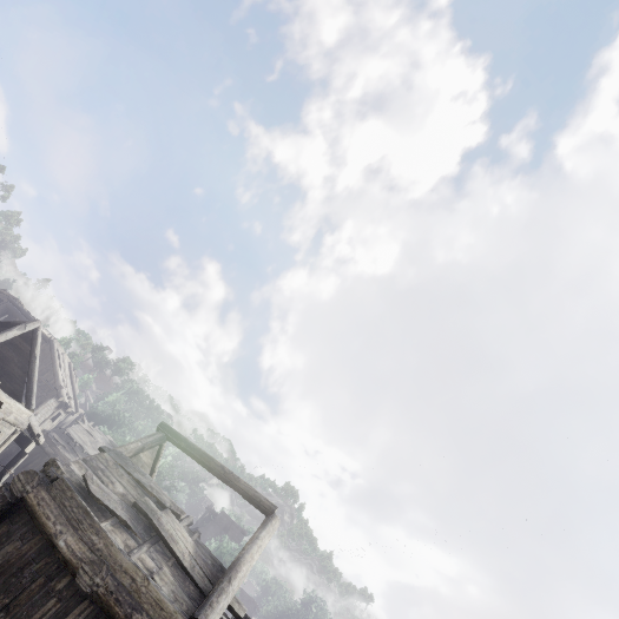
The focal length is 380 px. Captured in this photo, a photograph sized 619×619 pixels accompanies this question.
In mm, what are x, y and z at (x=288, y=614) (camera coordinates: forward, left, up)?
(51752, 3192, -40748)

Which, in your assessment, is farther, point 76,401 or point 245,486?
point 76,401

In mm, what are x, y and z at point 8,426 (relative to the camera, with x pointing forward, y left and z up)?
(16330, 13731, -5299)

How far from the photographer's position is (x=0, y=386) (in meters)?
17.5

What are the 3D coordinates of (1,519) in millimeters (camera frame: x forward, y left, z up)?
(7512, 6420, -4352)

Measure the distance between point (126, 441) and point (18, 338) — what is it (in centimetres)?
2375

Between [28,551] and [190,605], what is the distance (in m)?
3.40

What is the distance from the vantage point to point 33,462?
88.6 ft

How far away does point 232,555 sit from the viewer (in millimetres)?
40036

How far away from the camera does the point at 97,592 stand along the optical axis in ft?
23.2

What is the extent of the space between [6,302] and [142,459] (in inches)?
1279

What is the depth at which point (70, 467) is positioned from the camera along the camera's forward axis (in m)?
8.75

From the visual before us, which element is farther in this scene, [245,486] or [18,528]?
[245,486]

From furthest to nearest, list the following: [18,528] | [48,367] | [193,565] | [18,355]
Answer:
1. [48,367]
2. [18,355]
3. [193,565]
4. [18,528]

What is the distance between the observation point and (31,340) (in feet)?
63.2

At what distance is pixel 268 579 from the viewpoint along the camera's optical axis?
70.2 metres

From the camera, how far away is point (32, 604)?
22.4 feet

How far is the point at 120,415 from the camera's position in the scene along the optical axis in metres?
48.0

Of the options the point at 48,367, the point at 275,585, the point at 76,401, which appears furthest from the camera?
the point at 275,585

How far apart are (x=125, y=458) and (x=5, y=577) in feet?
11.7

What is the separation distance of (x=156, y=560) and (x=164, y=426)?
5834 millimetres

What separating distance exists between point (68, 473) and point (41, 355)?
32.3 m

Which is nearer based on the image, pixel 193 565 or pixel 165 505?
pixel 193 565
